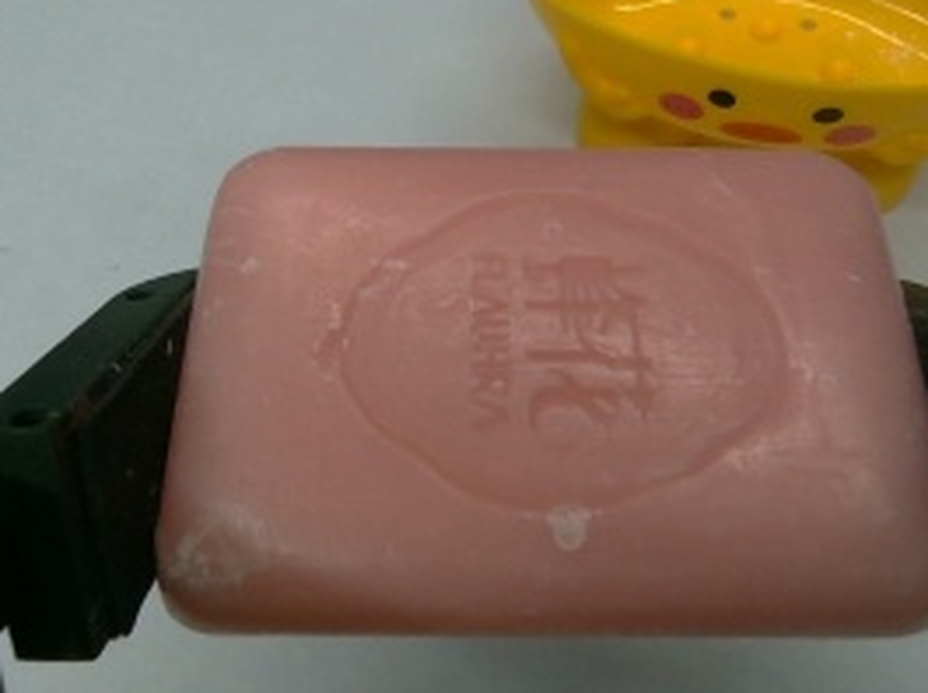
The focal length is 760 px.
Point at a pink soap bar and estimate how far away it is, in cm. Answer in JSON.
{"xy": [555, 411], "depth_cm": 7.1}
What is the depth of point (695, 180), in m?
0.083
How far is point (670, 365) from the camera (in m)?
0.074
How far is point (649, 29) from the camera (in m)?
0.197
